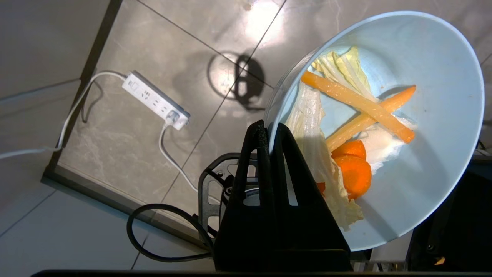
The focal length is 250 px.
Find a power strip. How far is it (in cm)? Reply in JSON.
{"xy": [137, 85], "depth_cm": 72.8}
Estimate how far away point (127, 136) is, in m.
0.82
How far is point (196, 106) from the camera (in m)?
0.79
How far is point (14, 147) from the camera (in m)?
0.53
